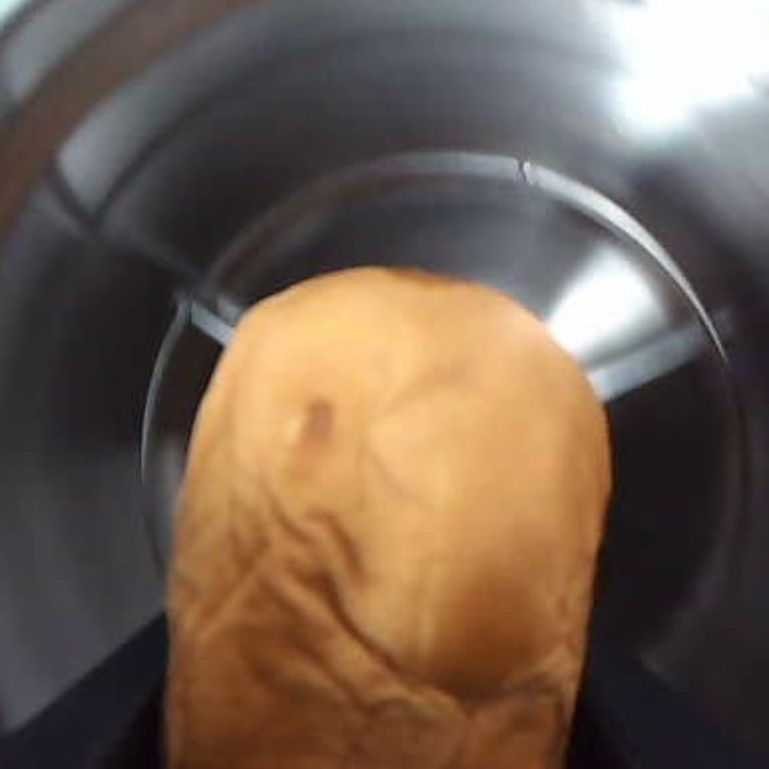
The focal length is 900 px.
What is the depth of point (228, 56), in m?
0.14
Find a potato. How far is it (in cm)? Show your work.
Location: (393, 499)
Edges: (173, 558), (587, 618)
Apparent size = sqrt((587 - 173)**2 + (618 - 558)**2) = 418 px
Real size ~ 4.2 cm
Distance = focal length * real size / apparent size = 900 * 4.2 / 418 = 9.0 cm
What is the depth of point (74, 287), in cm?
15.5
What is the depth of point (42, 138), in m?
0.14
